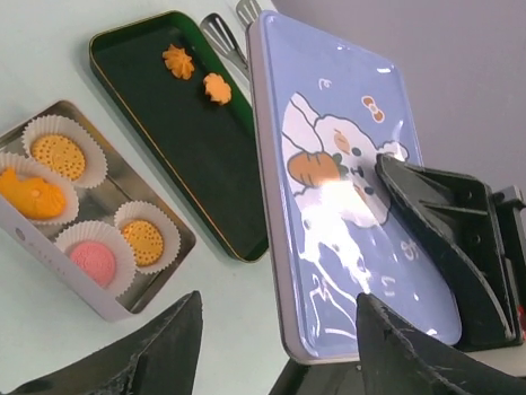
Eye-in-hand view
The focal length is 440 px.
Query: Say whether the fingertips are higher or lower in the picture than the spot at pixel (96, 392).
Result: Higher.
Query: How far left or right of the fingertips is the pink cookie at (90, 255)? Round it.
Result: Left by 18 centimetres.
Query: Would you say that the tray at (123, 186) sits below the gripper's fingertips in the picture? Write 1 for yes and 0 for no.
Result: 0.
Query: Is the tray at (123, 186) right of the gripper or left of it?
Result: Left.
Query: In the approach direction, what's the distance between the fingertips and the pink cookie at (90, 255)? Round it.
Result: Approx. 18 centimetres.
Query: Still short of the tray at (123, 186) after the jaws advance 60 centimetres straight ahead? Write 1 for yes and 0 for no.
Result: 0
